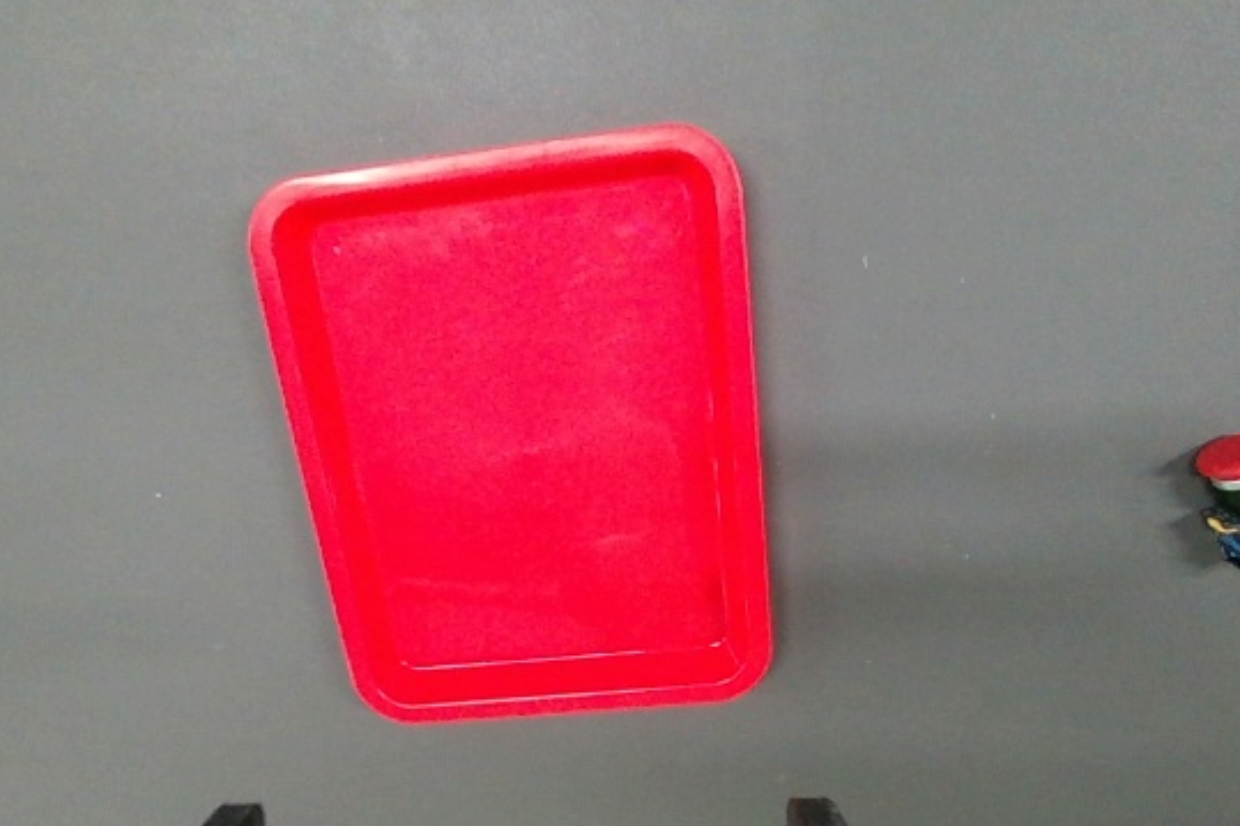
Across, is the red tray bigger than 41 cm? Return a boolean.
False

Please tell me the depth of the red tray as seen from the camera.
Roughly 51.1 cm.

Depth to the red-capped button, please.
Roughly 49.3 cm.

